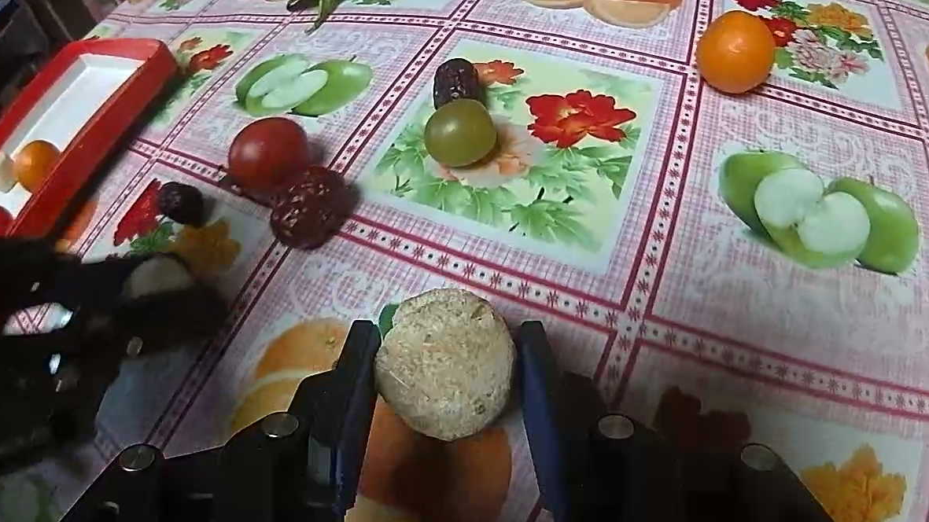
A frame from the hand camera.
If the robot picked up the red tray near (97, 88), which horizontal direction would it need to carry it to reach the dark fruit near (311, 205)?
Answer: right
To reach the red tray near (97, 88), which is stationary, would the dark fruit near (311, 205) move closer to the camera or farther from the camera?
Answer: farther
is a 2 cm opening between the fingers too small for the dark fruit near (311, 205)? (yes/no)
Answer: yes
